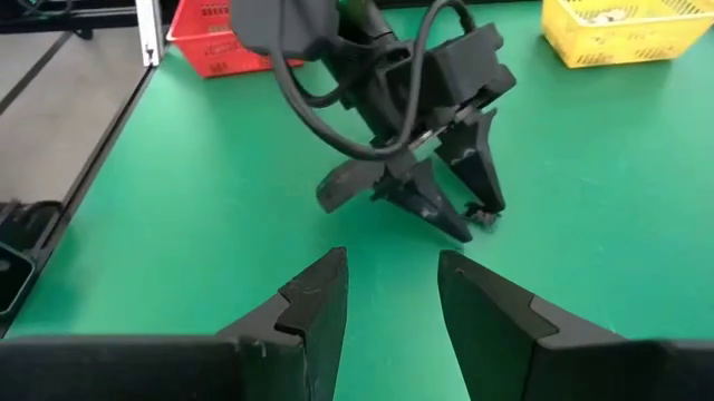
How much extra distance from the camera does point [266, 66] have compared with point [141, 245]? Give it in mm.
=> Roughly 142 mm farther from the camera.
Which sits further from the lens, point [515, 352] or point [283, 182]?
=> Point [283, 182] is farther.
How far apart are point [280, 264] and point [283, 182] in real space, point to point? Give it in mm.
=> Looks like 86 mm.
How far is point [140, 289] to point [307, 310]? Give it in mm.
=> My estimate is 259 mm.
